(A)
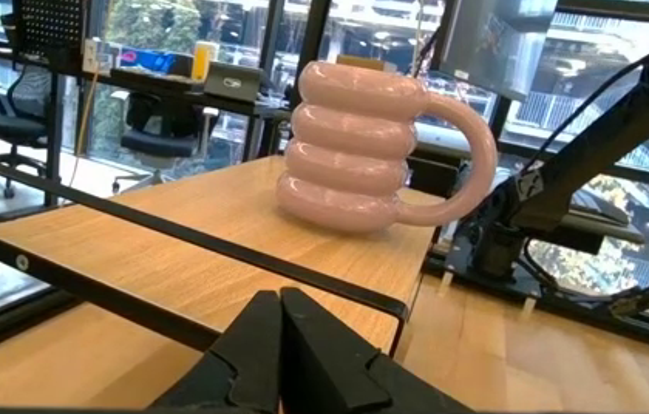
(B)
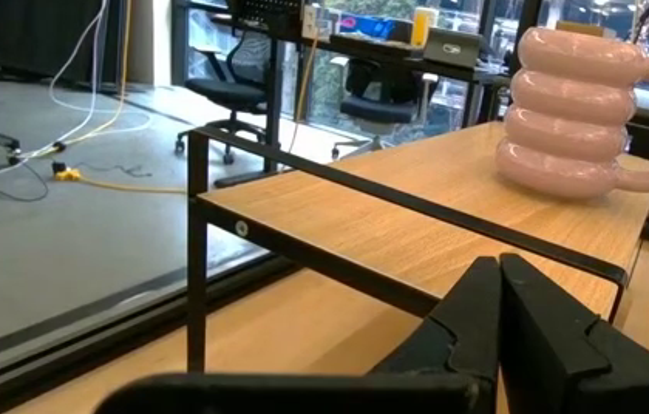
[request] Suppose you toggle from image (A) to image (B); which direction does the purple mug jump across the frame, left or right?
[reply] right
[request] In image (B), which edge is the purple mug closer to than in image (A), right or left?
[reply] right
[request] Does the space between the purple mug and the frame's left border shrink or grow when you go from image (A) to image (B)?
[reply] grow
